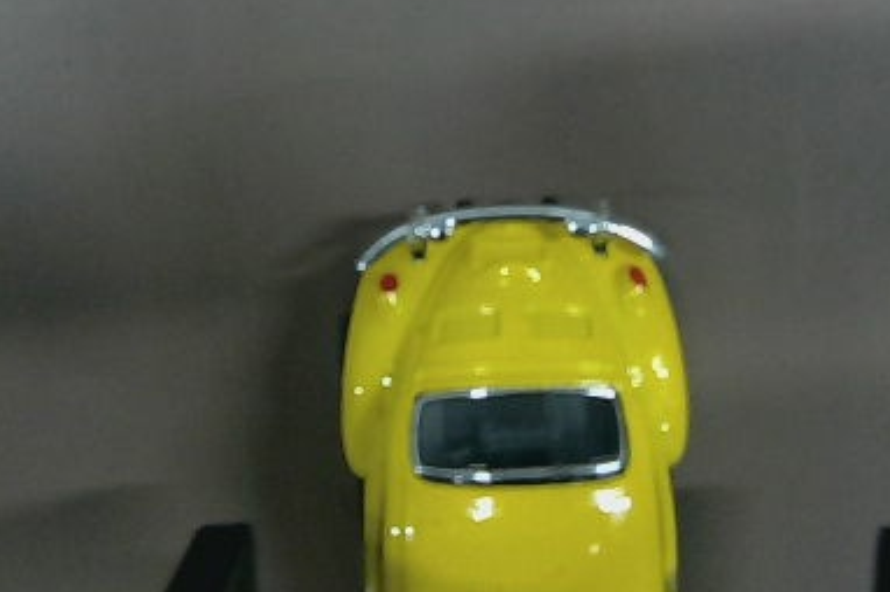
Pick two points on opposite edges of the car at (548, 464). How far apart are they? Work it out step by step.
Physical size: about 4.1 cm
Opposite edges: (348, 464), (674, 464)
Size in the image = 674 - 348 = 326 px
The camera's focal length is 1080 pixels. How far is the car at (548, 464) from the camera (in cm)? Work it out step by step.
Depth = focal length * physical size / size in the image = 1080 * 4.1 / 326 = 13.6 cm
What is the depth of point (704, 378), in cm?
16.6
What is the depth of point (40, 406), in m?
0.166
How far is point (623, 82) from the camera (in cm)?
15.5
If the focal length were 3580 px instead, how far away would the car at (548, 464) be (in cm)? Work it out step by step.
Depth = focal length * physical size / size in the image = 3580 * 4.1 / 326 = 45.0 cm
